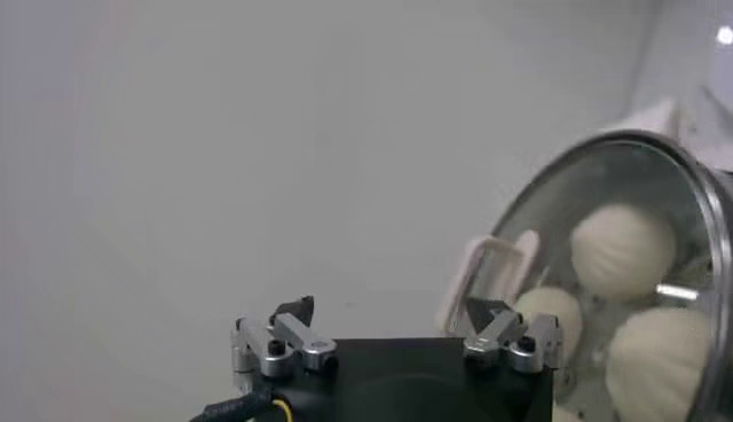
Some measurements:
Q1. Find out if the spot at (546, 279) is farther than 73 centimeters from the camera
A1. Nope

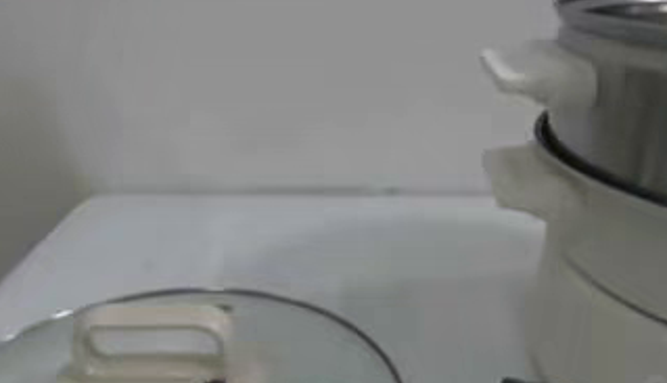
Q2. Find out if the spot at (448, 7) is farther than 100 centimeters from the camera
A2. Nope

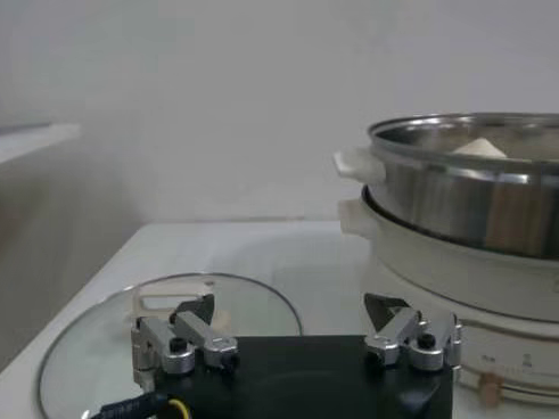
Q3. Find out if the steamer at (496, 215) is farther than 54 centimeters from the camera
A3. Nope

